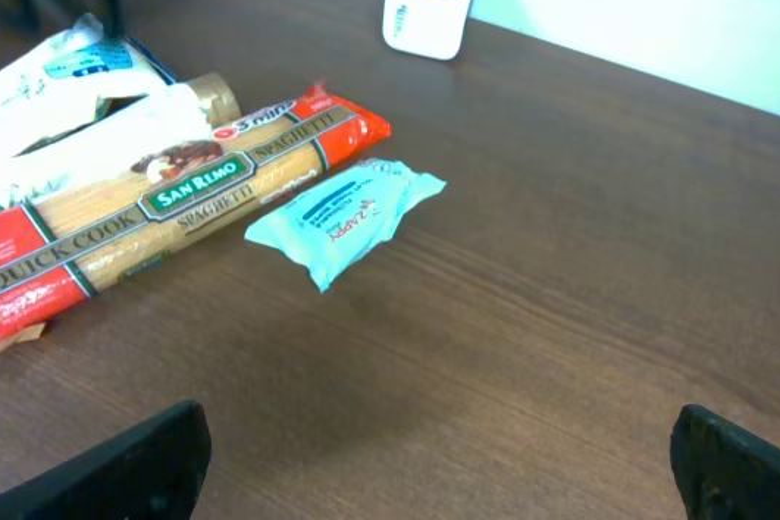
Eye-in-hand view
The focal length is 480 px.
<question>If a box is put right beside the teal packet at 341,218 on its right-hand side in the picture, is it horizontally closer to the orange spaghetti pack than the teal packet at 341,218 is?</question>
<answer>no</answer>
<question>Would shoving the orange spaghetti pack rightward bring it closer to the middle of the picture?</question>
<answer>yes</answer>
